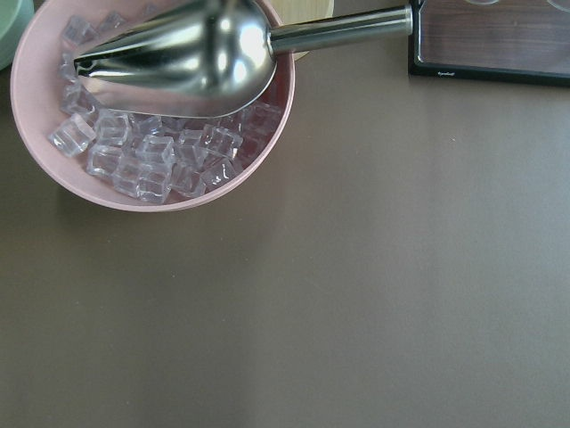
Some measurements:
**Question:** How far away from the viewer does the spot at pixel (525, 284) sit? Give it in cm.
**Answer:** 36.1

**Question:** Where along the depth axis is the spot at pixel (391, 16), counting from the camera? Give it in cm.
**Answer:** 26.0

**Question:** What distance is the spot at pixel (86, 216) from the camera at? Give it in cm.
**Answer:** 36.4

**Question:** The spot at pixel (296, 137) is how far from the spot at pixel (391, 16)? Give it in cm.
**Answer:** 14.6

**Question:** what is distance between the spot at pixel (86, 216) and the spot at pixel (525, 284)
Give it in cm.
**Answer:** 39.1

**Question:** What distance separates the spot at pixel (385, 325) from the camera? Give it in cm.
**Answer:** 35.3

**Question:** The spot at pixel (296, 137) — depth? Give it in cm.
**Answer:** 38.3

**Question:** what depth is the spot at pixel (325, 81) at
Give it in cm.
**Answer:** 39.3

